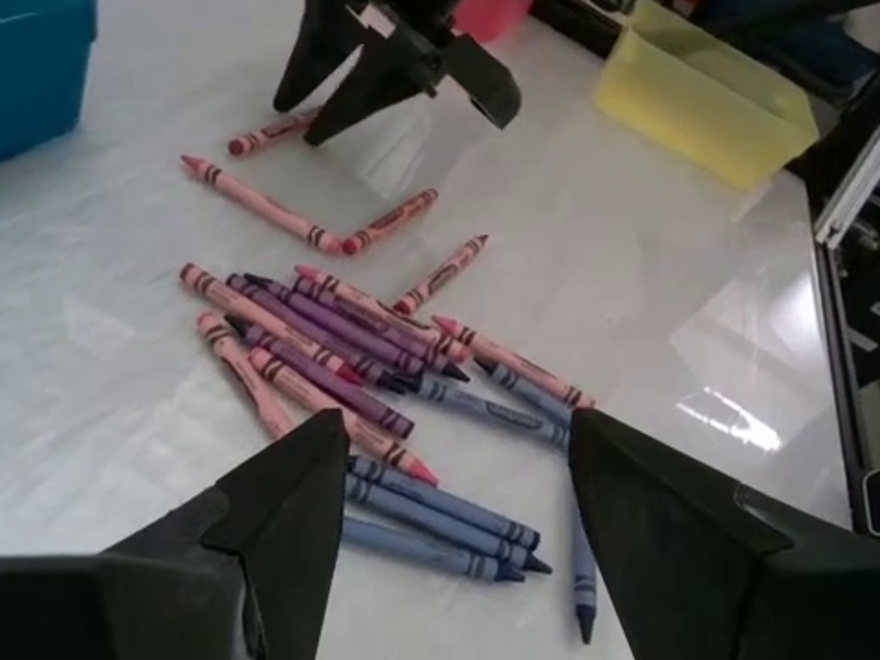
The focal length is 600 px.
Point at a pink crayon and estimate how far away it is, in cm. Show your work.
Pixel: (253, 200)
Edges: (182, 159), (339, 250)
Span in pixels = √((339 − 182)² + (250 − 159)²) = 181 px
Actual span ≈ 9.4 cm
Distance from the camera = focal length × actual span ÷ span in pixels = 600 × 9.4 ÷ 181 = 31.2 cm
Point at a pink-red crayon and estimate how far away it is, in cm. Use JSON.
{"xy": [481, 345], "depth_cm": 29.5}
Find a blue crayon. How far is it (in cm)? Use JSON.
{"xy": [363, 534], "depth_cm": 21.3}
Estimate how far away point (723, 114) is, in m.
0.51
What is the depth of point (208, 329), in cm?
24.6
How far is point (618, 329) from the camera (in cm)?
35.7
